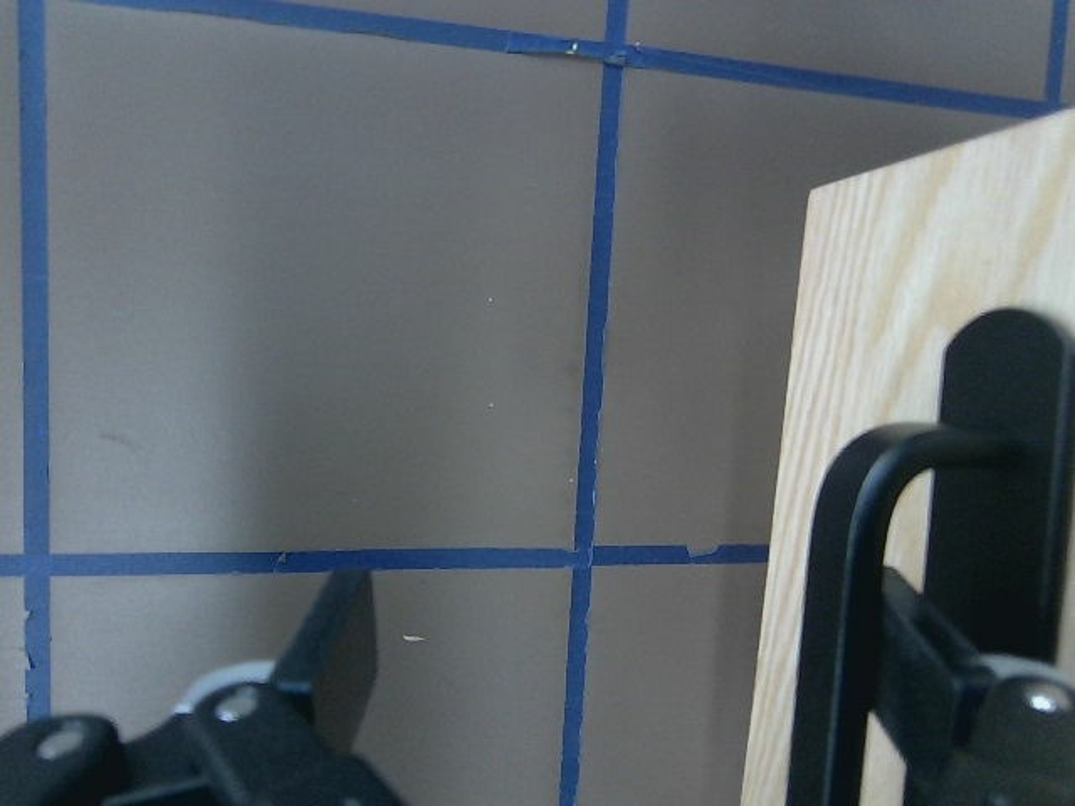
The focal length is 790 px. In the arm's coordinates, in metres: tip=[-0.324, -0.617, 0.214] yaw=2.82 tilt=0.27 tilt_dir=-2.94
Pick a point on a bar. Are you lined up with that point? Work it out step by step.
Bar: pixel (835, 620)
Going straight down, the gripper lands at: (482, 451)
Error right in the image ≈ 0.029 m
Error up in the image ≈ 0.003 m
Image right, in the arm's axes = (cos(yaw), sin(yaw)) = (cos(2.82), sin(2.82)) = (-0.949, 0.316)
Image up, in the arm's axes = (-sin(yaw), cos(yaw)) = (-0.316, -0.949)
Move = error right × image right + error up × image up = 0.029 × (-0.949, 0.316) + 0.003 × (-0.316, -0.949) = (-0.028, 0.006) m
New position = tip + move = (-0.324, -0.617) + (-0.028, 0.006) = (-0.352, -0.611) m
Distance to move = √((-0.028)² + 0.006²) = 0.029 m
Lined up (within 0.02 m)? 0.029 ≥ 0.02, so no
